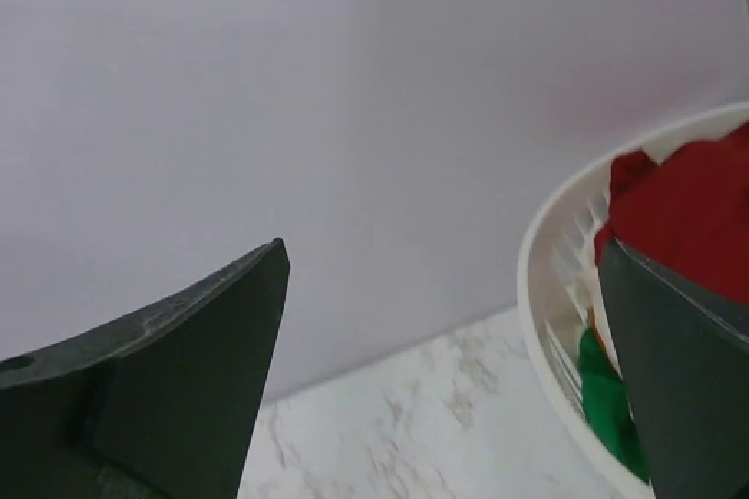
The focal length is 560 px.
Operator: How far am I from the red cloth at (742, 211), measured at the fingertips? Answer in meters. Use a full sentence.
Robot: Distance from the claw tips to the red cloth is estimated at 0.315 metres.
